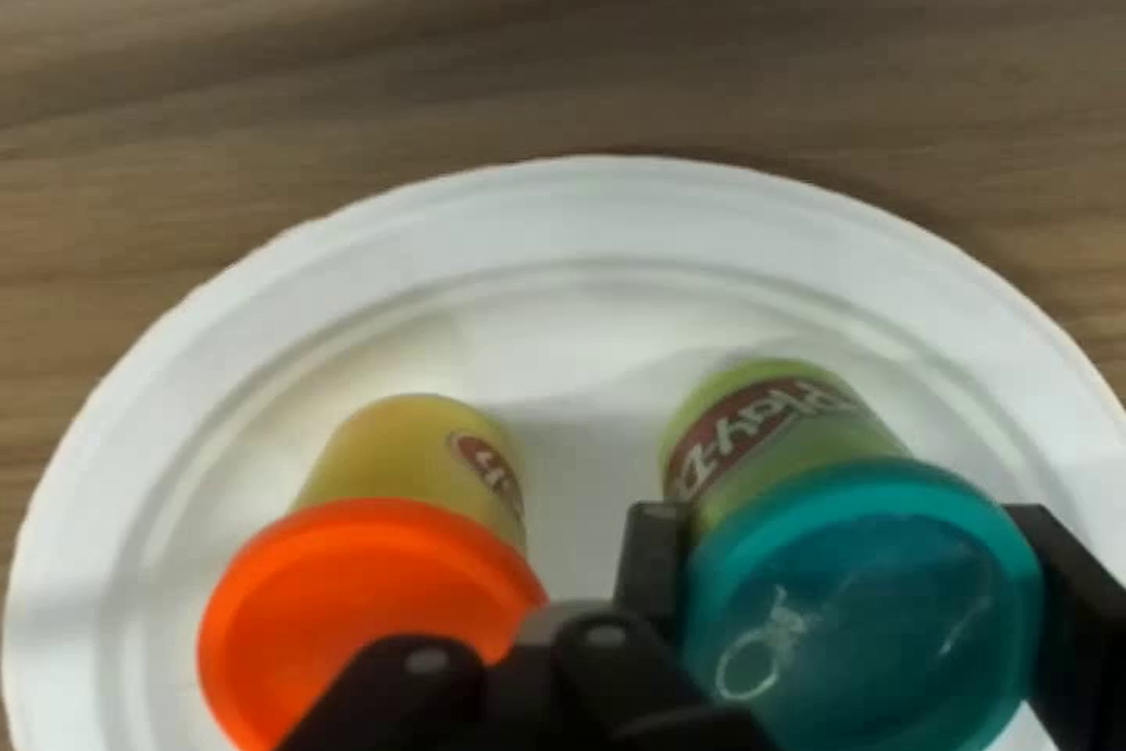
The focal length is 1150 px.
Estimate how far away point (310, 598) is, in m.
0.160
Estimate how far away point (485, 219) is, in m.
0.178
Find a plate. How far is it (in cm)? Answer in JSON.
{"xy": [538, 288], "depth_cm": 19.0}
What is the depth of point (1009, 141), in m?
0.189
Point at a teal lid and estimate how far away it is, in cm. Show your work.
Pixel: (865, 582)
Edge pixels: (744, 508), (1003, 727)
Size in the image = sqrt((1003 - 744)^2 + (727 - 508)^2) = 339 px
Actual size: about 4.4 cm
Distance from the camera = focal length * actual size / size in the image = 1150 * 4.4 / 339 = 14.9 cm
